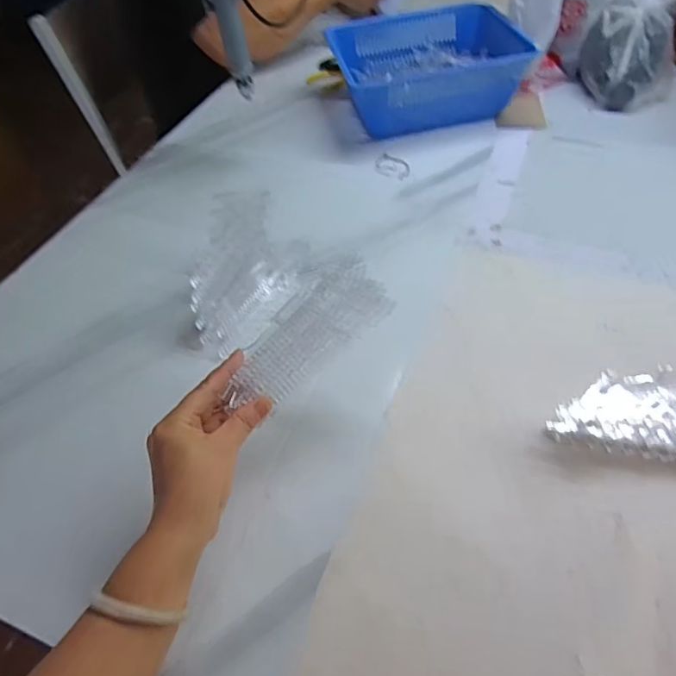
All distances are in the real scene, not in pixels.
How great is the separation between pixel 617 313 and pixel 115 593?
0.545 metres

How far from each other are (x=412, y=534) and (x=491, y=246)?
38.3cm

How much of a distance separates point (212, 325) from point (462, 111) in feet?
1.724

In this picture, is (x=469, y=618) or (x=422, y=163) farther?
(x=422, y=163)

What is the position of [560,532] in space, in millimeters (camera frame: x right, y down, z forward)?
(184, 160, 418)

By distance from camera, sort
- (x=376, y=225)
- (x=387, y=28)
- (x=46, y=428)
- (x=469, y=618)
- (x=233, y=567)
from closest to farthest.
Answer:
(x=469, y=618)
(x=233, y=567)
(x=46, y=428)
(x=376, y=225)
(x=387, y=28)

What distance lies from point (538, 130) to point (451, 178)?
183 mm

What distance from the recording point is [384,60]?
884 millimetres

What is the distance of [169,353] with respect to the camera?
58.6cm

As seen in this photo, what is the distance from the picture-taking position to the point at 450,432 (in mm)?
485

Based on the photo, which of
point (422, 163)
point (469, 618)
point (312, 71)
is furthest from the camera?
point (312, 71)

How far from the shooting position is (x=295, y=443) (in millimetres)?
485

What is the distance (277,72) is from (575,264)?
2.277 feet

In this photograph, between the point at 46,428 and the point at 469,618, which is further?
the point at 46,428

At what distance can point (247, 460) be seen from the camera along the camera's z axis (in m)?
0.474

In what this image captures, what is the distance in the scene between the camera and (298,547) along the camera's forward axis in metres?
0.453

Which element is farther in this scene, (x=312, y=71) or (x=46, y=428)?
(x=312, y=71)

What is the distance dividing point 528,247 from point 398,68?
17.58 inches

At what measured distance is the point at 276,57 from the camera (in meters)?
1.002

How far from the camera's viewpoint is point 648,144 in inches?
29.83

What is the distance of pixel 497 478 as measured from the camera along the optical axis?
452 mm

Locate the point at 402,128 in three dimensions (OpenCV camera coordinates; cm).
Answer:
(9.8, -32.1, 78.3)

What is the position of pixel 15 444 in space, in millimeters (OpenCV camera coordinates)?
(-325, 107, 526)
